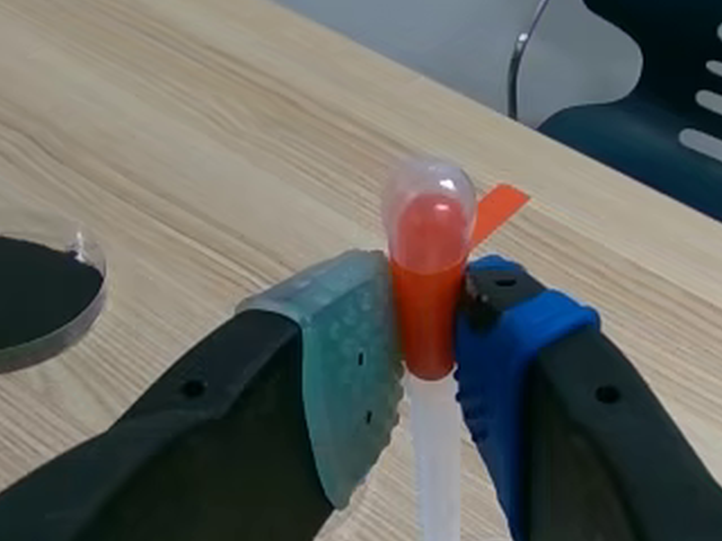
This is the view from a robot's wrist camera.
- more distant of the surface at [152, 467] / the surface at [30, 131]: The surface at [30, 131].
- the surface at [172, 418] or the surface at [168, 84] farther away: The surface at [168, 84].
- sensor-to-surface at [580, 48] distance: 1123 millimetres.
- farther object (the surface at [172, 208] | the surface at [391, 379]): The surface at [172, 208].
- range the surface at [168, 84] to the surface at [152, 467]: 485 millimetres.
